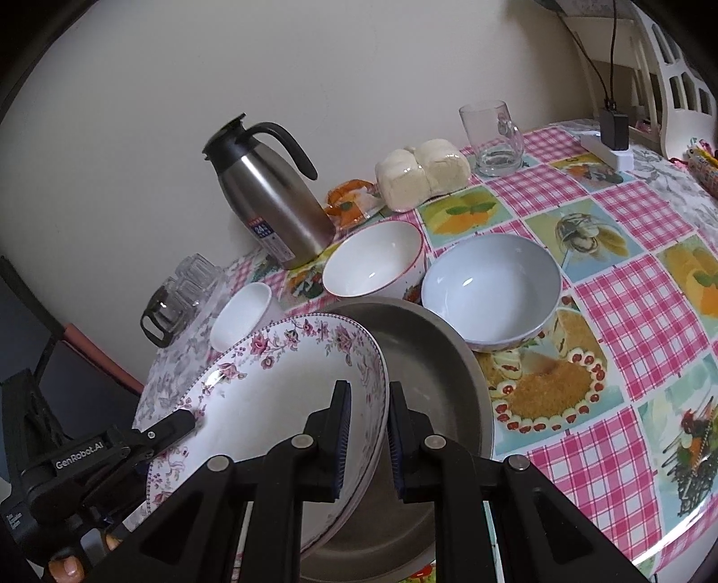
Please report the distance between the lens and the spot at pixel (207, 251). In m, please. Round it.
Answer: 0.66
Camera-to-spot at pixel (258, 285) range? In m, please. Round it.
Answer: 0.36
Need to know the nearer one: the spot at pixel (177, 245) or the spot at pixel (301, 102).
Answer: spot at pixel (301, 102)
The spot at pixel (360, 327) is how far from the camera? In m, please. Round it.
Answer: 0.15
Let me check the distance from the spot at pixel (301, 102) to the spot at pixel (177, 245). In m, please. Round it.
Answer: 0.51
